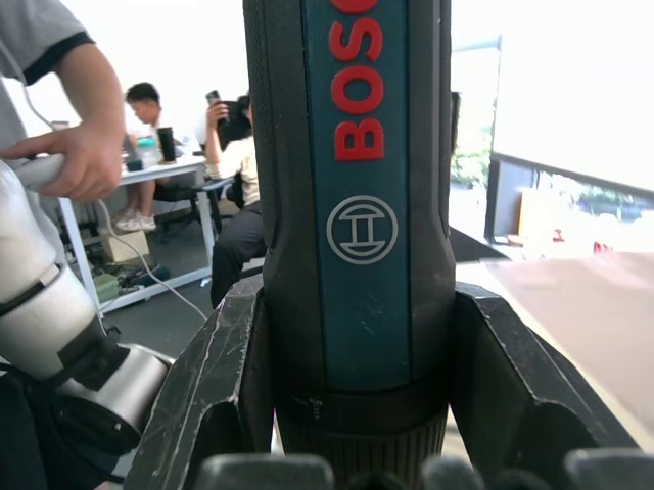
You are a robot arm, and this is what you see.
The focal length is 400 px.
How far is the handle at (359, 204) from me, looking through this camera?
The depth is 6.6 centimeters.
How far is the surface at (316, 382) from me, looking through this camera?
The depth is 7.7 centimeters.
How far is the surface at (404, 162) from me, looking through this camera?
The depth is 6.5 centimeters.
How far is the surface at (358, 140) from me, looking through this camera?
The depth is 6.4 centimeters.
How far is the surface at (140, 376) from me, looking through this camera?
The depth is 28.3 centimeters.
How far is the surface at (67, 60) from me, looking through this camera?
The depth is 56.7 centimeters.
